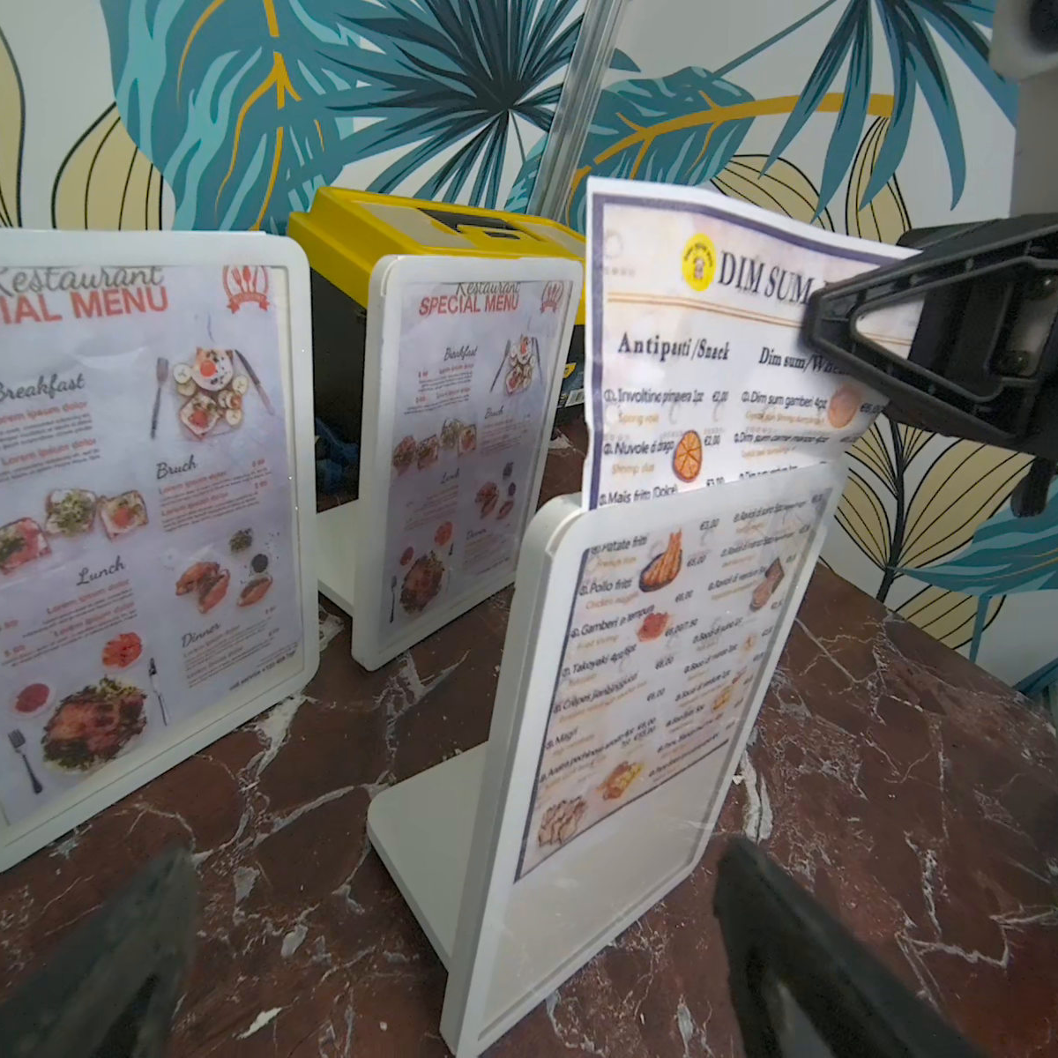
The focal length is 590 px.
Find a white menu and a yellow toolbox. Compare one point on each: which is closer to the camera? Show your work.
White menu: pixel (718, 402), depth ≈ 17.2 cm
Yellow toolbox: pixel (360, 226), depth ≈ 45.2 cm
Comparison: 17.2 < 45.2
Answer: white menu
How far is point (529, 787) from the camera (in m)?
0.181
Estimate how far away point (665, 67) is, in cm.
67.5
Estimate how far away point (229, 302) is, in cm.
23.5
